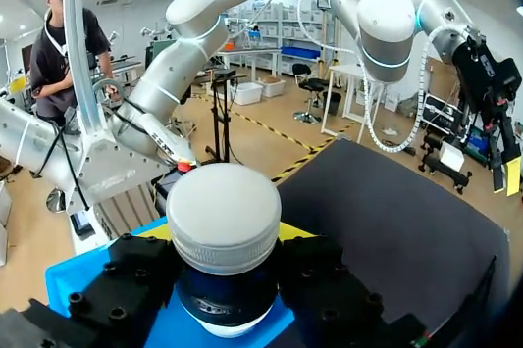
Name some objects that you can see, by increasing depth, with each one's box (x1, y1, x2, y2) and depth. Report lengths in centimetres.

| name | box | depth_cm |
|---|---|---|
| black tripod stand | [205, 70, 236, 164] | 112.0 |
| white table | [321, 64, 385, 143] | 165.8 |
| black office chair | [292, 64, 327, 124] | 220.0 |
| white table | [217, 47, 281, 82] | 261.7 |
| white storage bin | [230, 82, 263, 105] | 276.6 |
| white storage bin | [384, 93, 399, 112] | 288.8 |
| white storage bin | [257, 79, 286, 98] | 299.3 |
| blue storage bin | [281, 46, 320, 59] | 379.6 |
| white storage bin | [283, 25, 293, 37] | 398.0 |
| white storage bin | [257, 58, 272, 70] | 456.5 |

